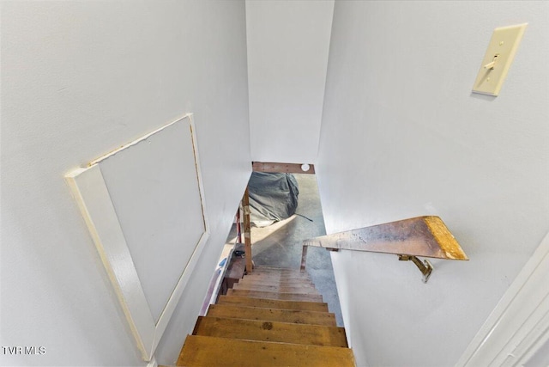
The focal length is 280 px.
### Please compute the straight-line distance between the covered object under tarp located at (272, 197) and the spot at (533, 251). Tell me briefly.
Around 299.6 centimetres.

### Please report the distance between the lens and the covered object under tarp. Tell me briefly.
336.1 centimetres, roughly.

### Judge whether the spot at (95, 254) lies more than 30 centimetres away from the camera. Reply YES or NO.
YES.

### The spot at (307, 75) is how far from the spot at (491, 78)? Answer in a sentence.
They're about 151.2 centimetres apart.

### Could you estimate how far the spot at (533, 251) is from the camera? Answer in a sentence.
It's about 39.2 centimetres away.

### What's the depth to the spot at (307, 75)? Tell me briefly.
Around 185.3 centimetres.

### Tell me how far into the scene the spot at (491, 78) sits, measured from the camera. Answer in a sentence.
That's 45.0 centimetres.

